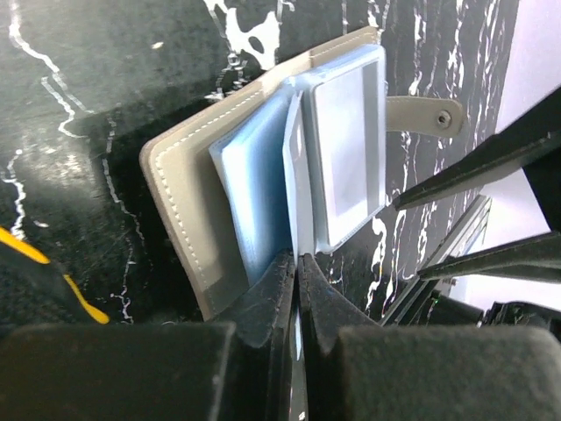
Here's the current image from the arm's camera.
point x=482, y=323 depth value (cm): 40.8
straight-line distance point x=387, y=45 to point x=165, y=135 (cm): 17.3
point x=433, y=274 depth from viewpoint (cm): 17.2
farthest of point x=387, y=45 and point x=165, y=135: point x=387, y=45
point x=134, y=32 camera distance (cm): 10.9
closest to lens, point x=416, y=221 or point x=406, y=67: point x=406, y=67
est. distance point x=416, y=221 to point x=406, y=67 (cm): 15.4
